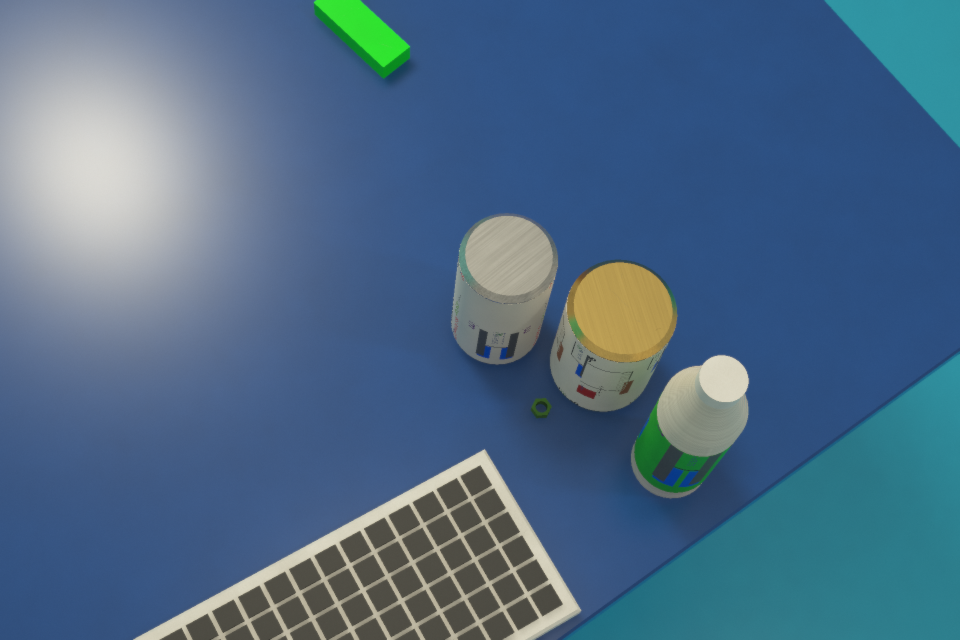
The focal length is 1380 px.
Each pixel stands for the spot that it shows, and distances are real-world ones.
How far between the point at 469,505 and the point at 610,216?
0.259 meters

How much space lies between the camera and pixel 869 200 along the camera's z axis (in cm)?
108.4

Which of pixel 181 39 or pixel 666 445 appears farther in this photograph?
pixel 181 39

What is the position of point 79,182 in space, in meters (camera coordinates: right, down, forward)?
(-0.303, -0.104, 1.046)

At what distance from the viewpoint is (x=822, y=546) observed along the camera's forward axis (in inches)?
67.09

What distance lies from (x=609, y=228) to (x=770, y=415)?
0.187 metres

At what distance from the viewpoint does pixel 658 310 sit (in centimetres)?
91.6

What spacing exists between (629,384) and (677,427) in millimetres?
87

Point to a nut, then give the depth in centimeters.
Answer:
(545,404), 99.8 centimeters

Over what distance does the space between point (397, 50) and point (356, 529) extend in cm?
38.4

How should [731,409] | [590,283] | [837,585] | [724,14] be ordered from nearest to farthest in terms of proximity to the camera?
[731,409] → [590,283] → [724,14] → [837,585]

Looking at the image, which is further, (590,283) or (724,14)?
(724,14)

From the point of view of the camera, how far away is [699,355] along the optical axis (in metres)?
1.025

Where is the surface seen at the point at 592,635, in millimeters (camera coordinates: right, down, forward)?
(134, 375, 1645)

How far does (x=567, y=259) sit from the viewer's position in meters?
1.048

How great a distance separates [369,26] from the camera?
109.6 cm

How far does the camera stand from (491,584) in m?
0.936

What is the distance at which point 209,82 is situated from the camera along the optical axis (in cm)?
108.6
